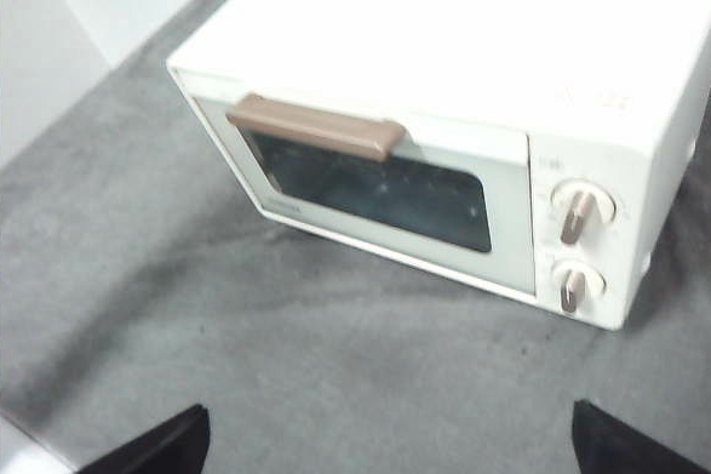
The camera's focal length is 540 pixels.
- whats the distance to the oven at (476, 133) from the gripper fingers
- approximately 239mm
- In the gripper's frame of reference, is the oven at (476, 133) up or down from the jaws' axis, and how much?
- 41mm up
